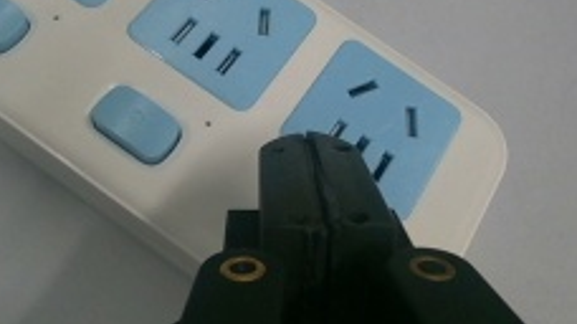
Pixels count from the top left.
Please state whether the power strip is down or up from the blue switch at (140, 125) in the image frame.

up

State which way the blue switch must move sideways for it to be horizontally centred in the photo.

right

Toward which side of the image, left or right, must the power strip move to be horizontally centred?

right

